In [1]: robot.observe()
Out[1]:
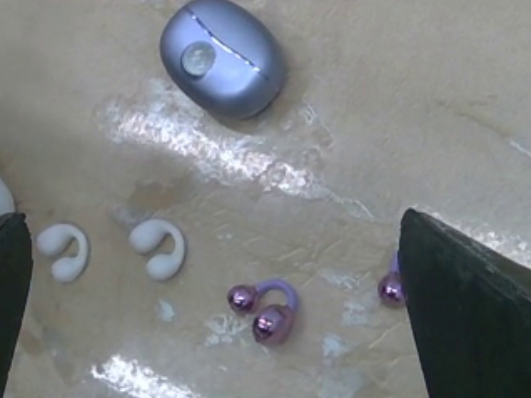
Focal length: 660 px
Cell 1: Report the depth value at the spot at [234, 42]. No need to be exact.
29 centimetres
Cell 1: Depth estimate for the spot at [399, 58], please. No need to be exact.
30 centimetres
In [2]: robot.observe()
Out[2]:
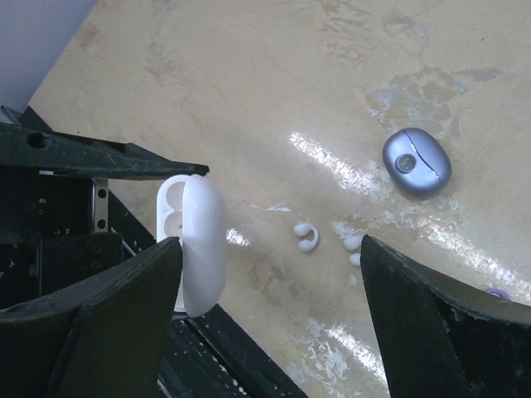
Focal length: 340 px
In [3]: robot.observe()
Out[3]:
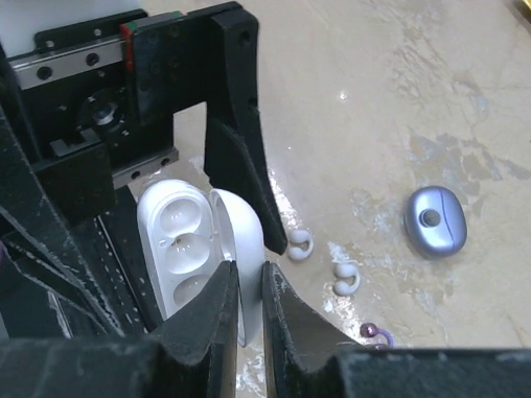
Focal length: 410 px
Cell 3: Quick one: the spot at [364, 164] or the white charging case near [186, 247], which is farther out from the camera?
The spot at [364, 164]
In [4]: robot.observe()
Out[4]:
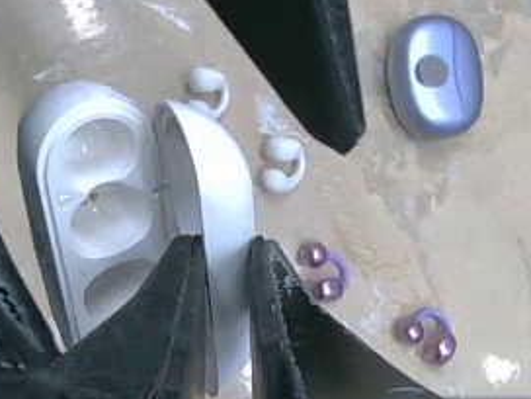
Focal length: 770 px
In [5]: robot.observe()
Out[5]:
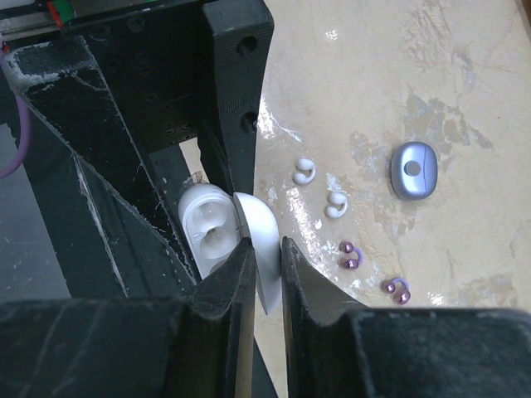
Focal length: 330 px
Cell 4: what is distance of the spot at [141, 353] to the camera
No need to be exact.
9 centimetres
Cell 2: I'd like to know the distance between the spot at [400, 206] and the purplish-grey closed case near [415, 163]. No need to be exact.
4 centimetres
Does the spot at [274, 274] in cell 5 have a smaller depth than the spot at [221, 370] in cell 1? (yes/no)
Yes
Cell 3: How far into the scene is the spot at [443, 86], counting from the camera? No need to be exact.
42 centimetres
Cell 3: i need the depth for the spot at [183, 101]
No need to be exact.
21 centimetres
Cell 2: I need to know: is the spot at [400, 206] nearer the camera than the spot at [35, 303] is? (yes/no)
No
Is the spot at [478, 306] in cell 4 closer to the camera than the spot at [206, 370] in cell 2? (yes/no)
No
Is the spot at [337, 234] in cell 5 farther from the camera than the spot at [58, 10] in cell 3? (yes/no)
Yes
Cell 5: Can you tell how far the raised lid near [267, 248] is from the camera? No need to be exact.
14 centimetres
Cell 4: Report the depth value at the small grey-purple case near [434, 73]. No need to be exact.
38 centimetres
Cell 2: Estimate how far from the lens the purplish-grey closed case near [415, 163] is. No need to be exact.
28 centimetres
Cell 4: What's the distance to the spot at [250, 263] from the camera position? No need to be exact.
13 centimetres
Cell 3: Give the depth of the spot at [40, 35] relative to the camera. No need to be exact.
16 centimetres
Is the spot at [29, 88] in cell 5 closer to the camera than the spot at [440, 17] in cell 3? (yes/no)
Yes
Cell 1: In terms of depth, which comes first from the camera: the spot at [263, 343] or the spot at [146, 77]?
The spot at [263, 343]
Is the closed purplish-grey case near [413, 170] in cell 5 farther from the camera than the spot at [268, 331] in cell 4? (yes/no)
Yes
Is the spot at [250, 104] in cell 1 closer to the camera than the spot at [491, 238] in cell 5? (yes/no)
Yes
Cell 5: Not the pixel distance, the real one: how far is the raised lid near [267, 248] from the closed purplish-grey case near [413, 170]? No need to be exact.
26 centimetres
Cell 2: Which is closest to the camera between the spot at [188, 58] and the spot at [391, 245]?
The spot at [391, 245]
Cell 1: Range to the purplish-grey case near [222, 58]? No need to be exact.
29 centimetres
